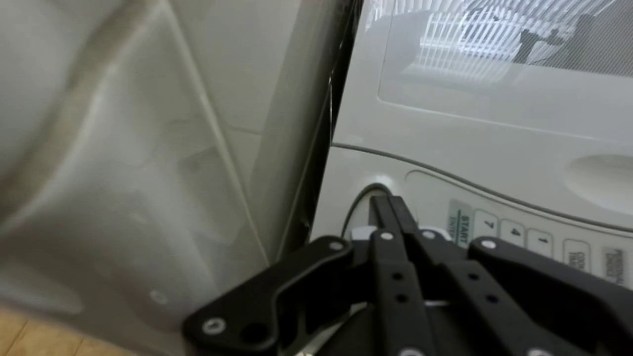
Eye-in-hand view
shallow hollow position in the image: (604, 181)
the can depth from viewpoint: No can in this image
